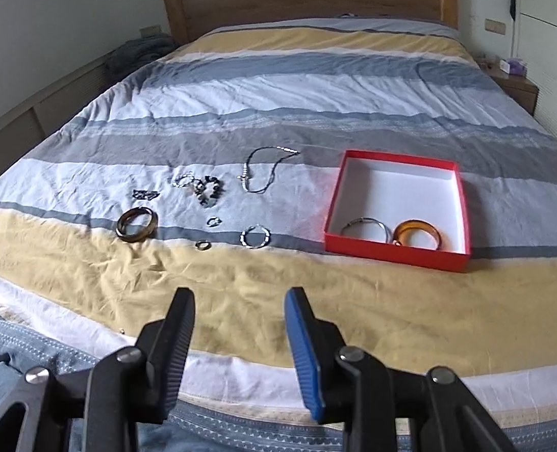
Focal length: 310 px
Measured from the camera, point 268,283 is 0.386 m away.
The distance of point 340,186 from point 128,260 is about 0.353 m.
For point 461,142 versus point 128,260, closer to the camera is point 128,260.
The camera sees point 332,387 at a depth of 0.075 m.
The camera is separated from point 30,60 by 1.100 m.
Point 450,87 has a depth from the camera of 0.906 m.
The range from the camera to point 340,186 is 0.503 m.
